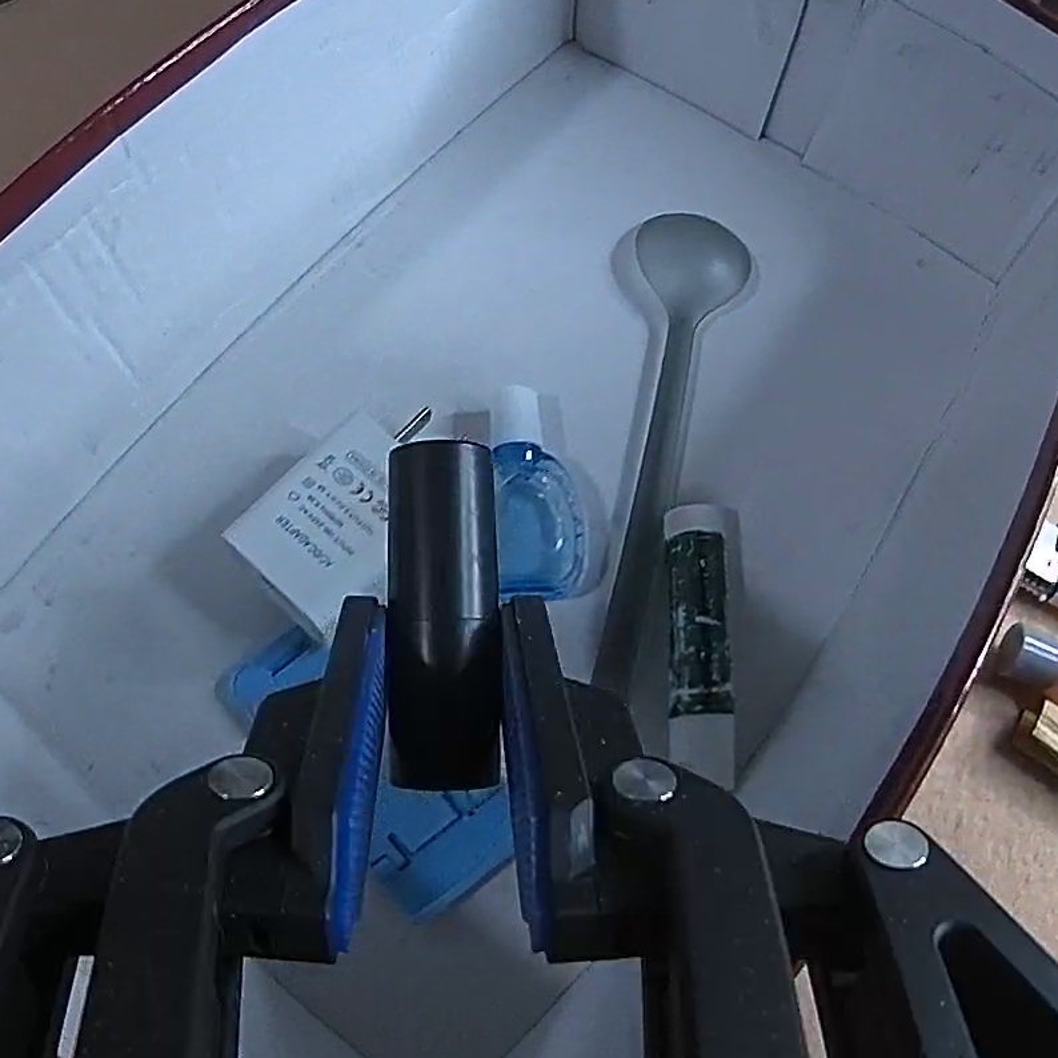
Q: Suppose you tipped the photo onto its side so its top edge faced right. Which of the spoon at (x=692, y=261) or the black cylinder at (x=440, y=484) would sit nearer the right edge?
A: the spoon
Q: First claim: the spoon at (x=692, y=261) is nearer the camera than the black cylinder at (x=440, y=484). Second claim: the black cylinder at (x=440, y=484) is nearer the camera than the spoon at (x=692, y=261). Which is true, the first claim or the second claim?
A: the second claim
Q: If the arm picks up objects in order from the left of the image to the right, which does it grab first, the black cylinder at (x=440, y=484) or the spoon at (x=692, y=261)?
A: the black cylinder
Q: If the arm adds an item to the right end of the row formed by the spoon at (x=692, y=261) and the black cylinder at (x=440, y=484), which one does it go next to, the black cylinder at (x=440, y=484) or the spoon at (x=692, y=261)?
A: the spoon
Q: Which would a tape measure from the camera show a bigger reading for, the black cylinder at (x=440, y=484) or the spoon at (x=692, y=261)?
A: the spoon
